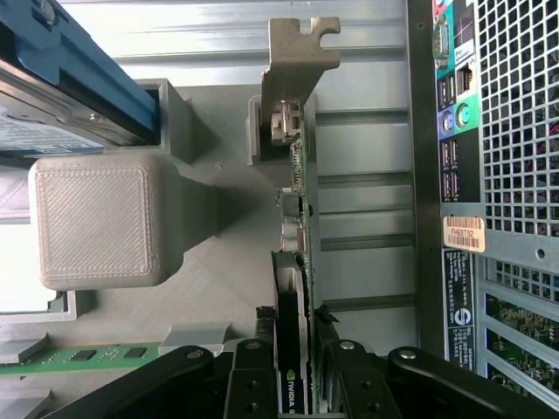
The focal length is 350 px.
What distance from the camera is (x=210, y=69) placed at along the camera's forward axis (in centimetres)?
21.5

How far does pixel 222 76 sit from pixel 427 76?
0.124m

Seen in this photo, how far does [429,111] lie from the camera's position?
201 millimetres

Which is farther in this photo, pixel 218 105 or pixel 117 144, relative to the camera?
pixel 218 105

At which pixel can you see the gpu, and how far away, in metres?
[299,210], 0.139 metres

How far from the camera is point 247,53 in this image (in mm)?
215

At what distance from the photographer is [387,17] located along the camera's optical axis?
216 millimetres

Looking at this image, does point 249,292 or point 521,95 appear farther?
point 249,292

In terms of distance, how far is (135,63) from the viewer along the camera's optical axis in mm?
213

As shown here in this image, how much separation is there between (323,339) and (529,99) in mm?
122

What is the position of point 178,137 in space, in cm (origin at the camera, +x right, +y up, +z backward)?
(-5.3, 4.1, -18.3)

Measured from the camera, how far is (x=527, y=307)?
0.162 metres

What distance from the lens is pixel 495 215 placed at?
157 millimetres

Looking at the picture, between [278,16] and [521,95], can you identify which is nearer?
[521,95]

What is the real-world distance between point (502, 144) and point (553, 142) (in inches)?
1.04

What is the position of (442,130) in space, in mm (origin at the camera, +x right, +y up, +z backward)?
(94, 48, -196)

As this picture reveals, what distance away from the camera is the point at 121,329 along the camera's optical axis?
0.692ft

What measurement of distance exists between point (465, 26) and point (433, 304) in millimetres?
153
